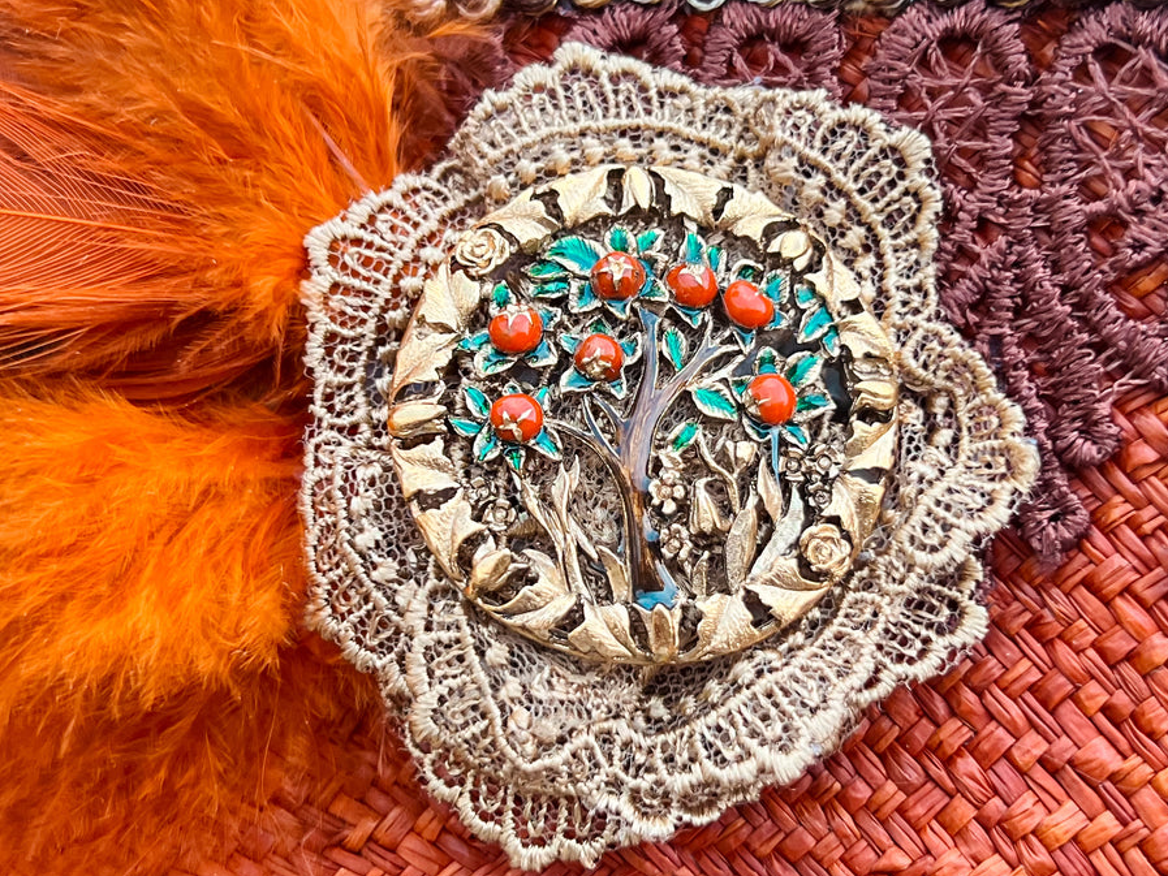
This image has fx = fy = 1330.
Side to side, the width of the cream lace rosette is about 5.4 centimeters.
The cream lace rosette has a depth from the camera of 10.0 centimeters.
